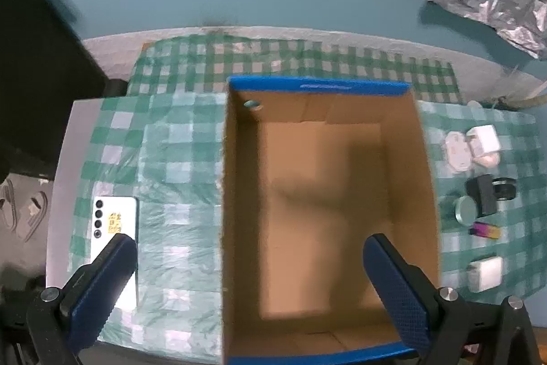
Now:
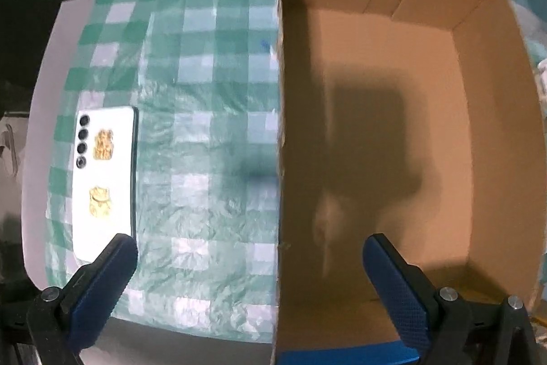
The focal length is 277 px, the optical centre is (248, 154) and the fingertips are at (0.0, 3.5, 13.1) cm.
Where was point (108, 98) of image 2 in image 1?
[116, 189]
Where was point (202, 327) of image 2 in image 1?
[185, 351]
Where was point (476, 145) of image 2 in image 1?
[393, 216]
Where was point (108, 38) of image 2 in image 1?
[114, 141]
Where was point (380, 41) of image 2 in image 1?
[313, 143]
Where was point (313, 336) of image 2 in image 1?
[255, 351]
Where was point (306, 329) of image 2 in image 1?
[250, 347]
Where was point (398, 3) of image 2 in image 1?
[326, 113]
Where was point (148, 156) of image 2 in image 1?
[146, 233]
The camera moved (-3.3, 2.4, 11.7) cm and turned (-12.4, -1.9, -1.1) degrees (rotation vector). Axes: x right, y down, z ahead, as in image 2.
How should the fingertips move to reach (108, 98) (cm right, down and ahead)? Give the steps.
Match in image 1: (116, 189)
Lens distortion: too large to triangulate
Depth ~ 25.8 cm
Right of the camera ~ -14.5 cm
Down from the camera ~ -5.8 cm
From the fingertips = (right, down, depth) - fingertips = (-14.5, -5.8, 25.8) - (0.0, 3.5, 13.1) = (-14.5, -9.3, 12.7) cm
Would the fingertips close on that exact spot? no
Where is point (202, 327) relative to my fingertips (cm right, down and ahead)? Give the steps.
Match in image 1: (185, 351)
Lens distortion: too large to triangulate
Depth ~ 22.6 cm
Right of the camera ~ -4.3 cm
Down from the camera ~ 16.6 cm
From the fingertips = (right, down, depth) - fingertips = (-4.3, 16.6, 22.6) - (0.0, 3.5, 13.1) = (-4.3, 13.1, 9.5) cm
Would the fingertips close on that exact spot? no
